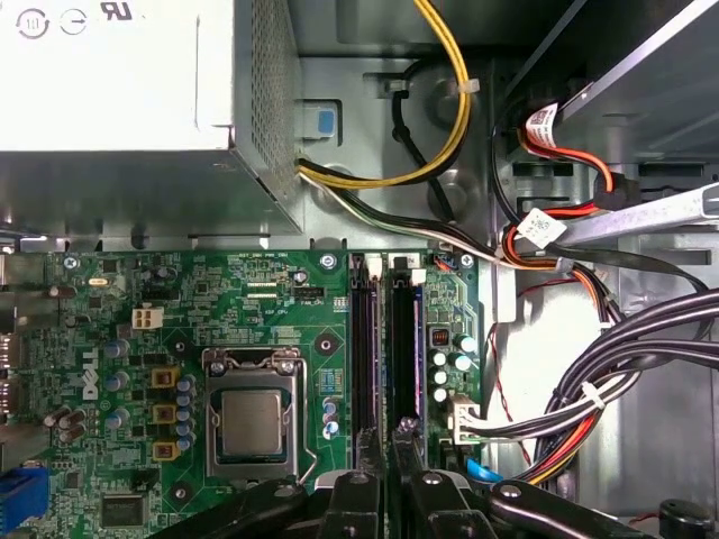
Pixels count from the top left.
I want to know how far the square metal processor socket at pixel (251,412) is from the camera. 22.3 cm
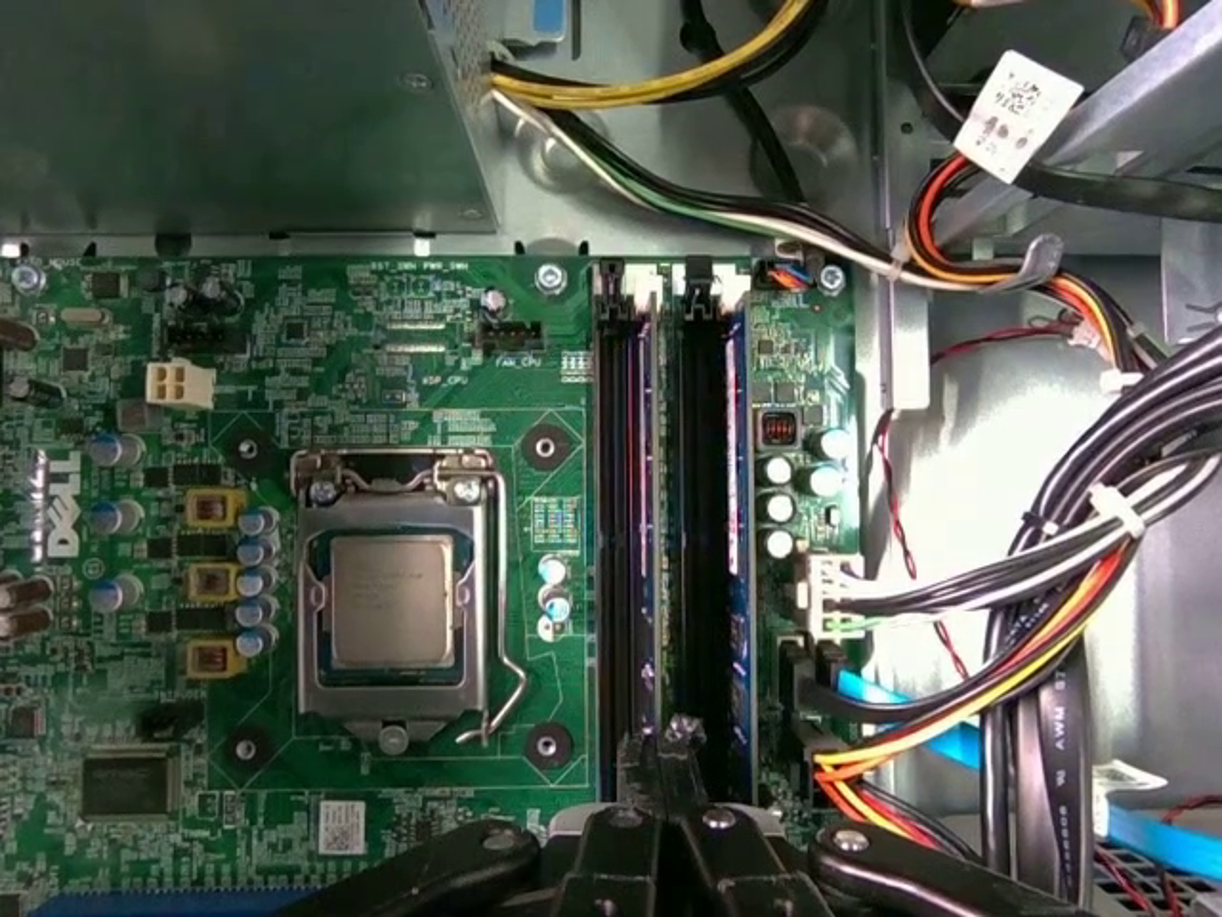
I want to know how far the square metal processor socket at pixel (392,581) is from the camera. 18.5 cm
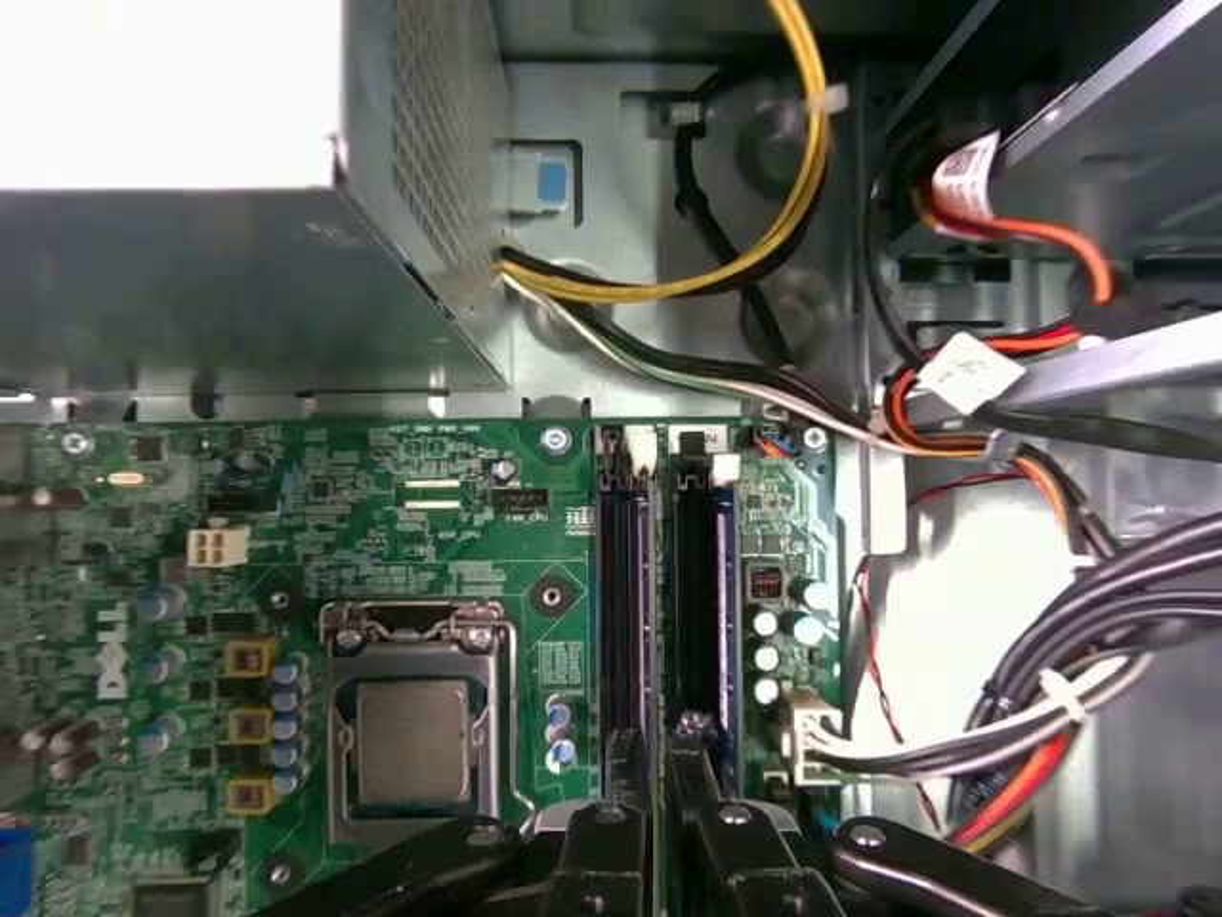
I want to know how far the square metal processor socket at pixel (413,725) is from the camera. 20.3 cm
